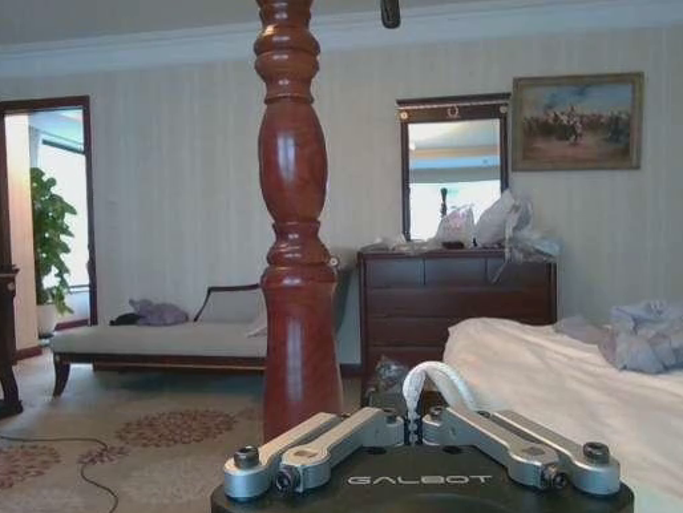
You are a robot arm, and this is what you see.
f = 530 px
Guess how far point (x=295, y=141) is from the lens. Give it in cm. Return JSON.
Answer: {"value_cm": 58.2}
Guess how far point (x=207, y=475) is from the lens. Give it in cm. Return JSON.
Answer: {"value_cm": 202.5}
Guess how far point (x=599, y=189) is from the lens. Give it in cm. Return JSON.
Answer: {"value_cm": 328.1}
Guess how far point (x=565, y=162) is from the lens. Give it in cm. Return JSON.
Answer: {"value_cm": 332.0}
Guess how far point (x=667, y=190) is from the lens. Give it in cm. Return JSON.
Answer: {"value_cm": 319.1}
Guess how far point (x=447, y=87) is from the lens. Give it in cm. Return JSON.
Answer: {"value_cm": 349.4}
